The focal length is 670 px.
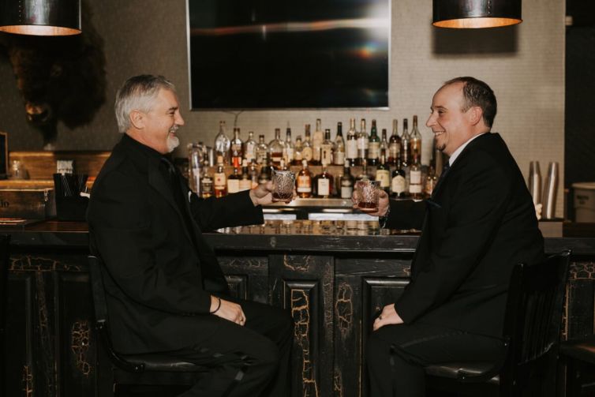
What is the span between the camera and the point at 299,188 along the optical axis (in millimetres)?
4812

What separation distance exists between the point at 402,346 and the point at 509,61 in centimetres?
367

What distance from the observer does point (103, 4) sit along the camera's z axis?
5.43 metres

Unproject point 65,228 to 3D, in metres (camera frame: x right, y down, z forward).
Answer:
(-0.94, 0.12, 2.69)

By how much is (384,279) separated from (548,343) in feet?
2.26

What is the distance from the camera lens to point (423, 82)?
17.0ft

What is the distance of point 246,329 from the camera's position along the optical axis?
6.93ft

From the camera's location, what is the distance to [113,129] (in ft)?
18.0

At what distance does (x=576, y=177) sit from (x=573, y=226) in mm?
4237

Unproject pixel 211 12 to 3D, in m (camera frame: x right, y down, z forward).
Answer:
(-0.69, -1.49, 5.32)

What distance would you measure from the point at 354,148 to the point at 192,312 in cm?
303

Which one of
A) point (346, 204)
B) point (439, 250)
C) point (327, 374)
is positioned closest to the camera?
point (439, 250)

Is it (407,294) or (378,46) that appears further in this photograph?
(378,46)

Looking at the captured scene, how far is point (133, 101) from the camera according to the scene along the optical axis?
2.24m

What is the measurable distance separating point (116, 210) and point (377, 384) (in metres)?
0.97

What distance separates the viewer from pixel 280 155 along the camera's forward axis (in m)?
5.05

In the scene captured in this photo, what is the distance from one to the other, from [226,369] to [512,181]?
42.2 inches

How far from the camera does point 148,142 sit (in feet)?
7.48

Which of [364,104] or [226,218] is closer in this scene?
[226,218]

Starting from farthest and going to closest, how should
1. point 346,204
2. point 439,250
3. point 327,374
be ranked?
point 346,204 → point 327,374 → point 439,250

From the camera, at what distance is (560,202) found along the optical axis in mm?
5230

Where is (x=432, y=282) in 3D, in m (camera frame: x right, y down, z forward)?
(0.41, 0.26, 2.03)

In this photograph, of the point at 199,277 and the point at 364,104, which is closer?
the point at 199,277
